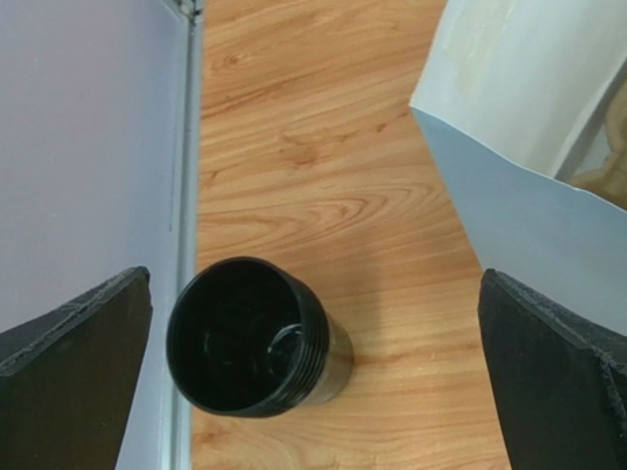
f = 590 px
Which lies at a shorter distance from the camera: the spot at pixel (6, 459) or the spot at pixel (454, 415)? Reply in plain English.
Going with the spot at pixel (6, 459).
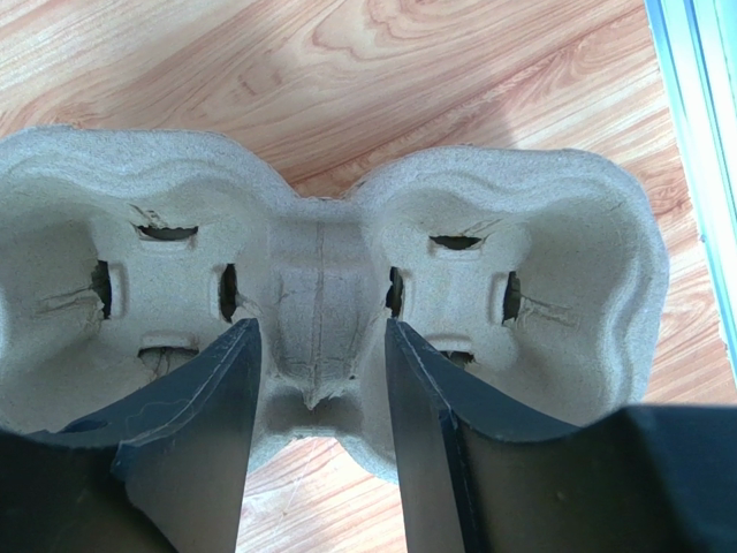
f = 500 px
Which lies at a shorter distance from the camera: the spot at pixel (620, 297) or the spot at pixel (350, 158)? Reply in plain English.
Going with the spot at pixel (620, 297).
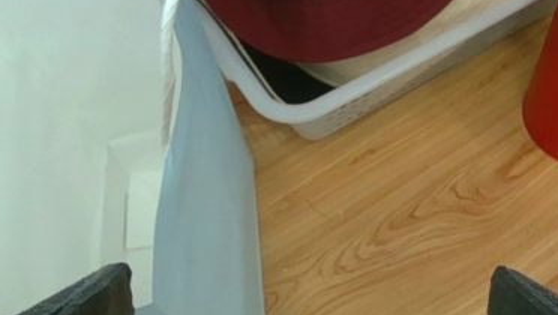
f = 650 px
Which lies at a shorter distance from the camera: the spot at pixel (507, 24) or the spot at pixel (164, 294)? Reply in plain English.
Going with the spot at pixel (164, 294).
